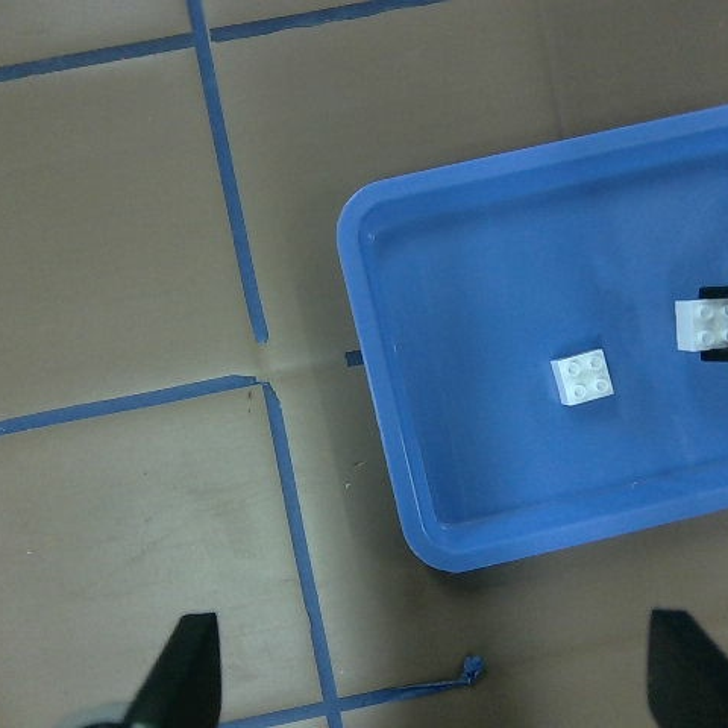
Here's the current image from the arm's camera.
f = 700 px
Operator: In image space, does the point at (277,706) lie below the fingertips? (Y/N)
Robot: Y
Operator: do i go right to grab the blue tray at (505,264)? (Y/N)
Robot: Y
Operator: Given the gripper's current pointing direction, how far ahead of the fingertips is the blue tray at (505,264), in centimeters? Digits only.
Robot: 34.9
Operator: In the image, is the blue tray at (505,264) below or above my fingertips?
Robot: above
